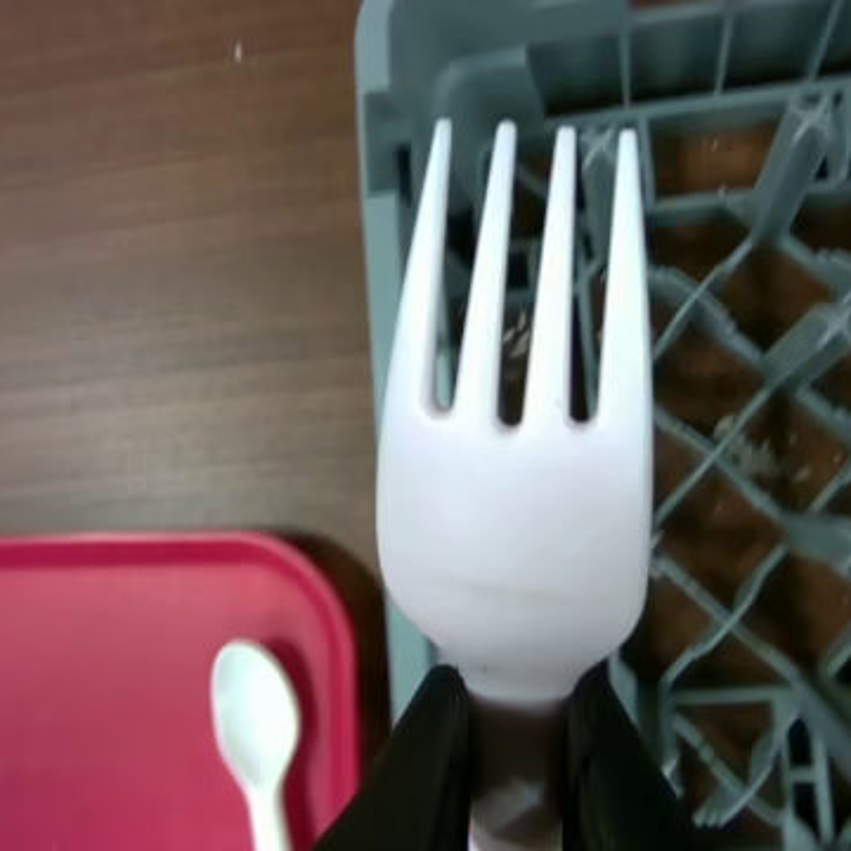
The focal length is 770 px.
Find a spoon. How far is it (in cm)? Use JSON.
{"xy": [254, 705], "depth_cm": 28.1}
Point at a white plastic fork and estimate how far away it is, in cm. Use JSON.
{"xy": [511, 499], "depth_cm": 8.5}
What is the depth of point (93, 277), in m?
0.32
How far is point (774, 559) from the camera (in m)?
0.26
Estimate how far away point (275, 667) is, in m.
0.28
